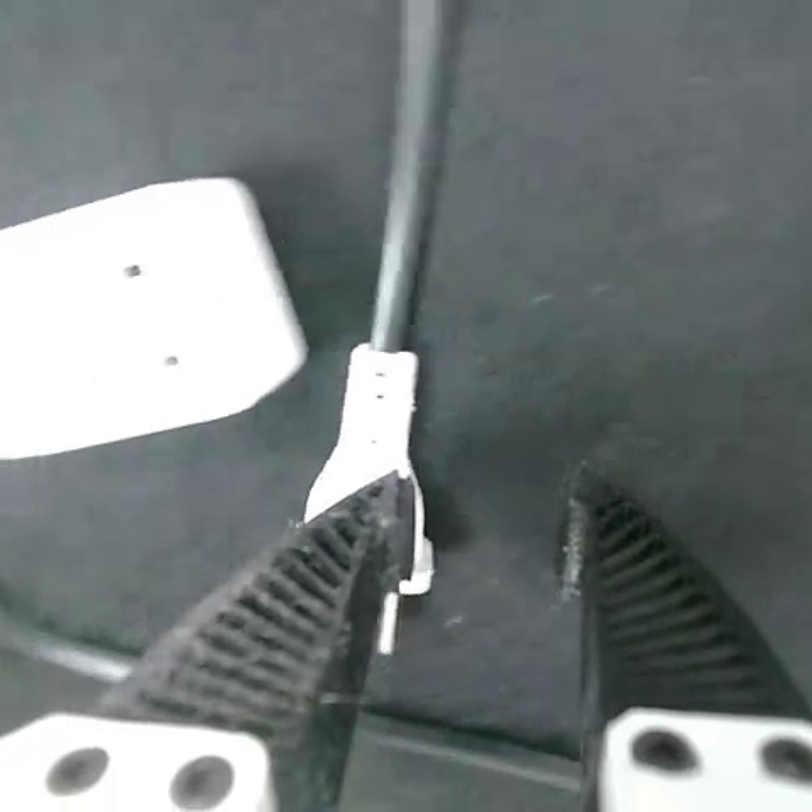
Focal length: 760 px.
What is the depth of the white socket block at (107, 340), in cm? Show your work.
Actual size ≈ 3.4 cm
Endpoints: (77, 207), (129, 438)
Size in pixels = √((129 - 77)² + (438 - 207)²) = 237 px
Depth = focal length × actual size / size in pixels = 760 × 3.4 / 237 = 10.9 cm
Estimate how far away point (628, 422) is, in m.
0.13
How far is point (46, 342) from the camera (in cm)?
10.8
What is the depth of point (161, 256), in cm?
10.3
